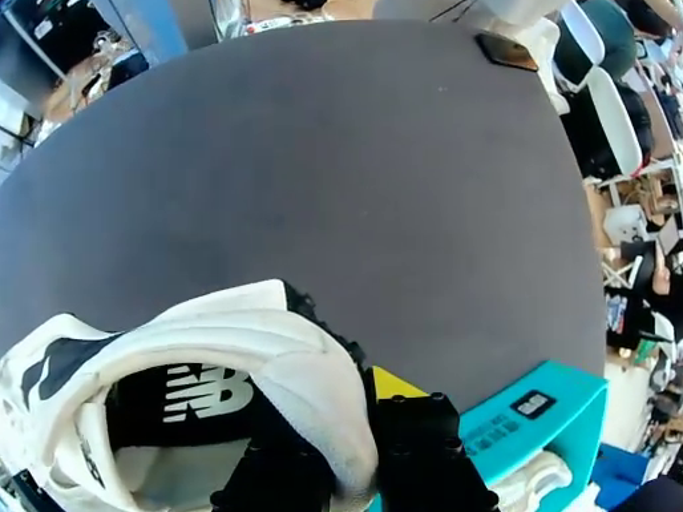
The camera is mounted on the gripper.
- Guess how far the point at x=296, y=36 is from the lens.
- 13.0 inches
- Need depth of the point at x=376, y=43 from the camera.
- 13.7 inches
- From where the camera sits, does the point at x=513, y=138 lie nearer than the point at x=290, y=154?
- no
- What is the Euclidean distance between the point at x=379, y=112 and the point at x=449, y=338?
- 12.5 inches
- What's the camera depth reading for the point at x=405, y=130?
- 13.7 inches
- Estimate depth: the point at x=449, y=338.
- 13.5 inches
